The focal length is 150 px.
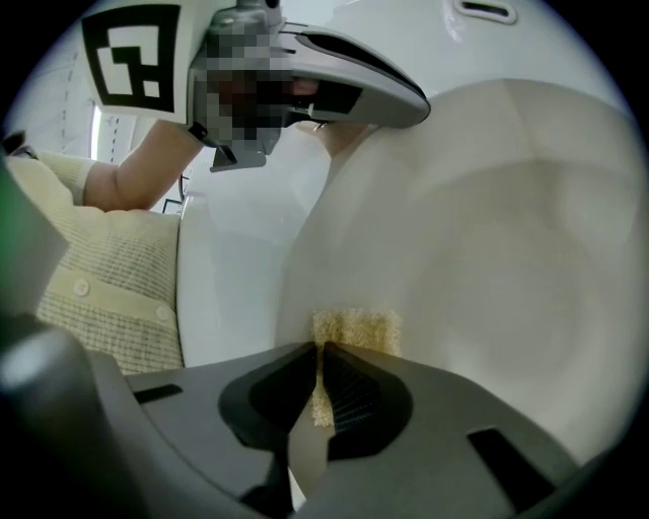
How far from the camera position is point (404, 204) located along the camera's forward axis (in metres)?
0.110

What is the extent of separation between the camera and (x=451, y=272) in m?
0.101

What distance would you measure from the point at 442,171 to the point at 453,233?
0.171 feet

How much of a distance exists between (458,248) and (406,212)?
53 mm

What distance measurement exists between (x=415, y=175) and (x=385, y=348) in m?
0.143

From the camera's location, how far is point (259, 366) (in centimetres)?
6.5

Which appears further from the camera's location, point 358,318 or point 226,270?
point 226,270

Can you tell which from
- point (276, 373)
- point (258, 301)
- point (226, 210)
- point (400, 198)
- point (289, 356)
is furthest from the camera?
point (226, 210)

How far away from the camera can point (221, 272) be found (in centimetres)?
15.7

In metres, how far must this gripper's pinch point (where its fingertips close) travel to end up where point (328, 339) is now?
0.015

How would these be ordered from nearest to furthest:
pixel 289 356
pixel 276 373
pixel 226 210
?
pixel 276 373 → pixel 289 356 → pixel 226 210

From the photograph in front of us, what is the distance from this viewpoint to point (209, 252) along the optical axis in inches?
6.52

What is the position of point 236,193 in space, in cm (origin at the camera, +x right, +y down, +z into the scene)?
(-12.2, -10.0, 19.0)

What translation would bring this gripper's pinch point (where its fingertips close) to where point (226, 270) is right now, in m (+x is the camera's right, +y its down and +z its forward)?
(-0.103, -0.046, 0.052)

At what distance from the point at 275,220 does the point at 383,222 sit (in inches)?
4.78

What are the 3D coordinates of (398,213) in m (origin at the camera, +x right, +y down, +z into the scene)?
(0.059, -0.040, 0.111)

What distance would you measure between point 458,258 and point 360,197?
96mm

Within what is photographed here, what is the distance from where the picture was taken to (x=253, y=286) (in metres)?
0.150

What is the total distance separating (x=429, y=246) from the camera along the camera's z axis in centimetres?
10.7

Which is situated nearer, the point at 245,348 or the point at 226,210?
the point at 245,348

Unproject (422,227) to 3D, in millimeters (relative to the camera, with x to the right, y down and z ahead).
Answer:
(79, -29, 108)

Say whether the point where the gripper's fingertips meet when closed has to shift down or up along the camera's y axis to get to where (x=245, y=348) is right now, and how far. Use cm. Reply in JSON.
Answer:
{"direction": "down", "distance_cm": 2.4}

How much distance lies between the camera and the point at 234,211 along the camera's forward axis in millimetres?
187

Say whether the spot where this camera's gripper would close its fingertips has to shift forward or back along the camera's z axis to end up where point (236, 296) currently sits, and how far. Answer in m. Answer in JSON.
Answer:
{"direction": "forward", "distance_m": 0.039}

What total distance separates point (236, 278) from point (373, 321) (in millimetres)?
143

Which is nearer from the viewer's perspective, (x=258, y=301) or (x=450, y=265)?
(x=450, y=265)

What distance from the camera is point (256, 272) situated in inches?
6.19
